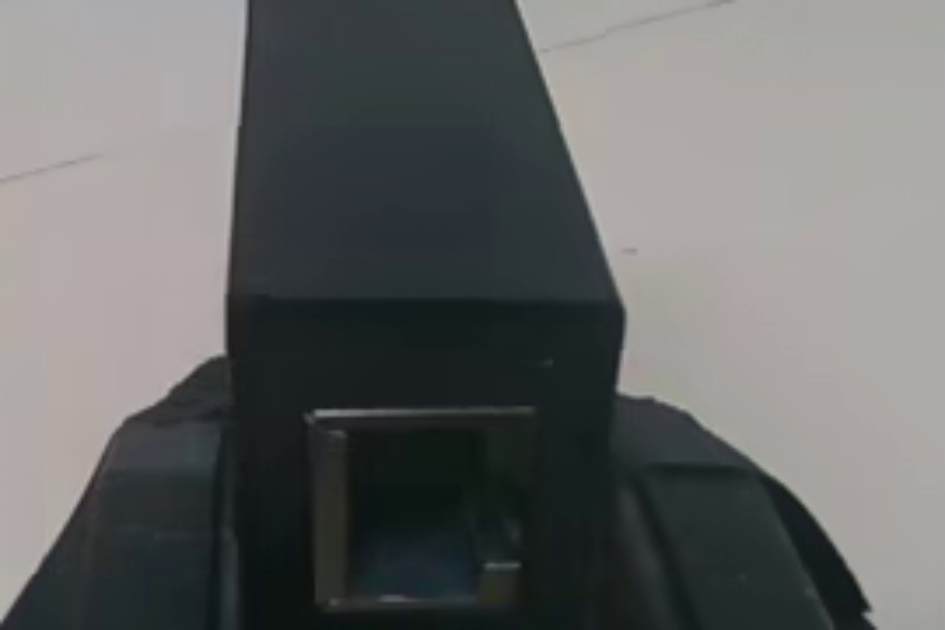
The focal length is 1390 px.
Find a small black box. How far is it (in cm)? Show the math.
Pixel: (428, 320)
Opposite edges: (236, 465), (607, 465)
Size in the image = 607 − 236 = 371 px
True size ≈ 1.9 cm
Depth = focal length × true size ÷ size in the image = 1390 × 1.9 ÷ 371 = 7.1 cm
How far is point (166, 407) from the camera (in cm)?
9.2
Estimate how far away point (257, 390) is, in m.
0.071
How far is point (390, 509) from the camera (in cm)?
7.4
